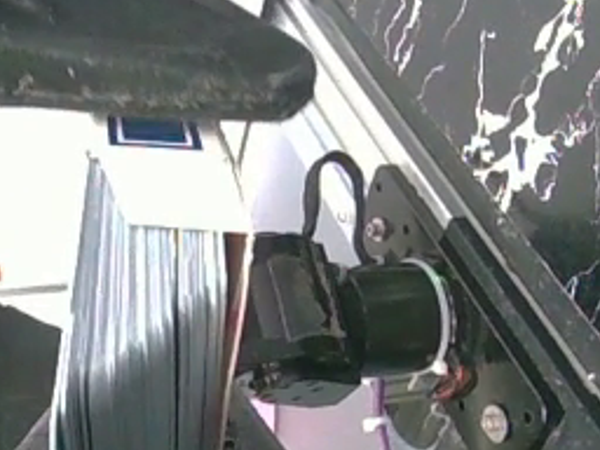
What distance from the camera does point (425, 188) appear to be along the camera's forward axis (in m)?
0.549

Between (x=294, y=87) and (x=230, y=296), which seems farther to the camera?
(x=294, y=87)

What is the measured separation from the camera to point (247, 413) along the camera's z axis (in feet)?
0.404

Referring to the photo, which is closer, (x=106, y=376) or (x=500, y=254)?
(x=106, y=376)

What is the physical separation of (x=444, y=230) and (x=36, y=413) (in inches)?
15.17

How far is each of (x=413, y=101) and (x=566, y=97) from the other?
0.130 meters

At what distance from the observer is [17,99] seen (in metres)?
0.113

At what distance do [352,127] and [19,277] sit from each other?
1.160 ft

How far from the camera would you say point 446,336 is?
1.663 ft

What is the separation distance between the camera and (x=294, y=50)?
12.3 cm

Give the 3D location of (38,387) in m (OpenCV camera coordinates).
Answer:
(-0.052, 0.032, 0.176)

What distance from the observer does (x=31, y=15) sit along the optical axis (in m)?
0.115

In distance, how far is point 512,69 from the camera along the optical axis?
0.469 m

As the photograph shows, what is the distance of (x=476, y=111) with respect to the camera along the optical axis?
49.6cm

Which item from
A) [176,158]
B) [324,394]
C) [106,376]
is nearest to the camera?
[106,376]

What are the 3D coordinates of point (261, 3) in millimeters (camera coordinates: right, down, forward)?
(-31, -171, 725)

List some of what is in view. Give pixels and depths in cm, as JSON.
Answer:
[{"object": "deck", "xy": [146, 315], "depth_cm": 9.2}]

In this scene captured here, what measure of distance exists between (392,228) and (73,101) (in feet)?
1.530
